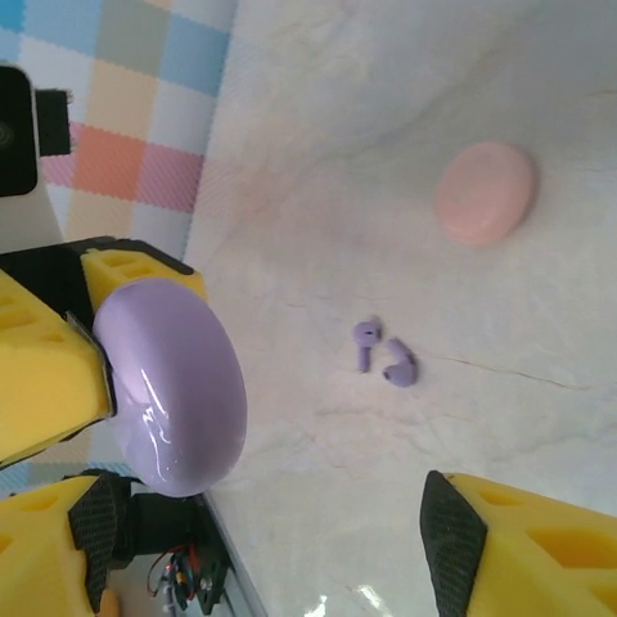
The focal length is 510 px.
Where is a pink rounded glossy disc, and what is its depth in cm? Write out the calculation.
Location: (485, 193)
Opposite edges: (461, 242), (510, 144)
Apparent size = sqrt((510 - 461)^2 + (242 - 144)^2) = 110 px
Physical size ≈ 4.8 cm
Depth = focal length * physical size / apparent size = 510 * 4.8 / 110 = 22.3 cm
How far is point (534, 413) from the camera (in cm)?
21.3
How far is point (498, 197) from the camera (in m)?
0.23
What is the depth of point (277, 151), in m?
0.48
